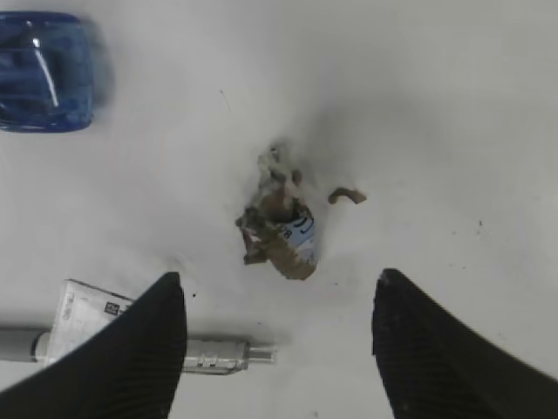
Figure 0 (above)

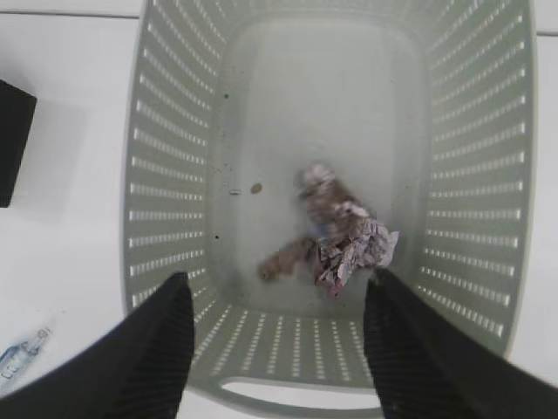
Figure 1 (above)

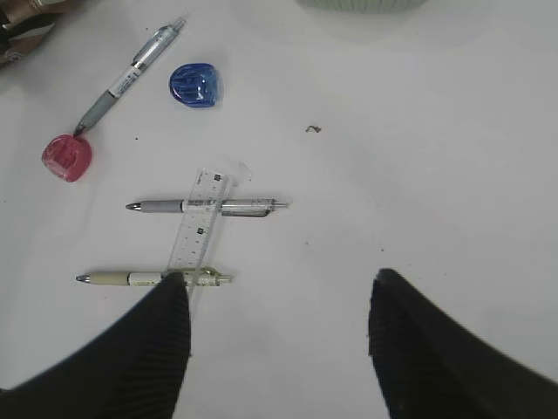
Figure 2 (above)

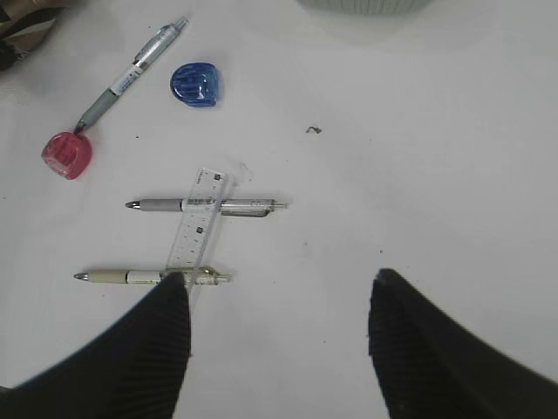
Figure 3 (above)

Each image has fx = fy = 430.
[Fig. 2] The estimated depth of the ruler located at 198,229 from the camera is 15.1 inches.
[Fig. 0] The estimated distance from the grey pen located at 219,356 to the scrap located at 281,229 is 2.7 inches.
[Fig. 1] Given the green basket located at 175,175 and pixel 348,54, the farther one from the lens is pixel 348,54.
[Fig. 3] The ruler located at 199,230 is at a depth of 15.1 inches.
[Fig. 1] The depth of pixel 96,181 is 10.4 inches.
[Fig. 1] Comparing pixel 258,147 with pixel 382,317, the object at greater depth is pixel 258,147.
